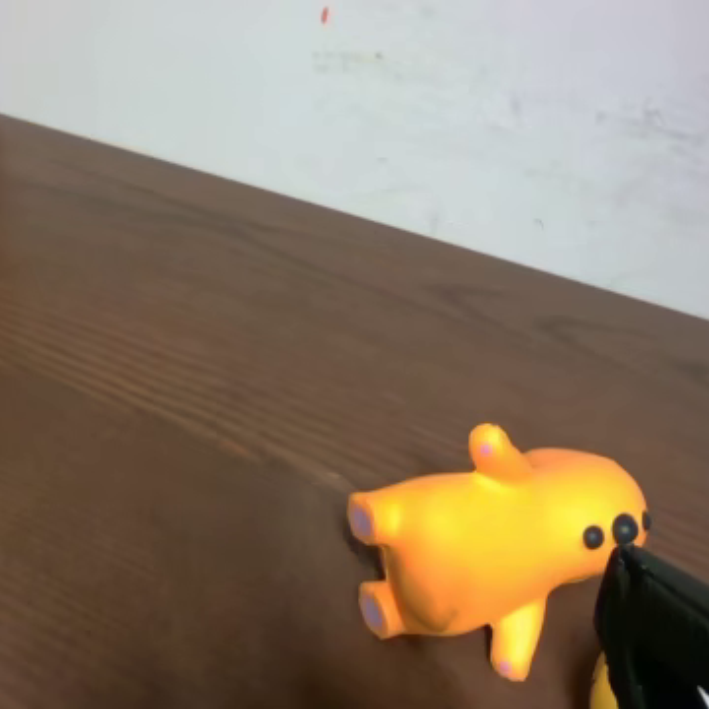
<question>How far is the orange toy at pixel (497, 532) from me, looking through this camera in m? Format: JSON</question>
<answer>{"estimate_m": 0.245}</answer>
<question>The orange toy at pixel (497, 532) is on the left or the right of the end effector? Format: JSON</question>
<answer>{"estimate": "right"}</answer>
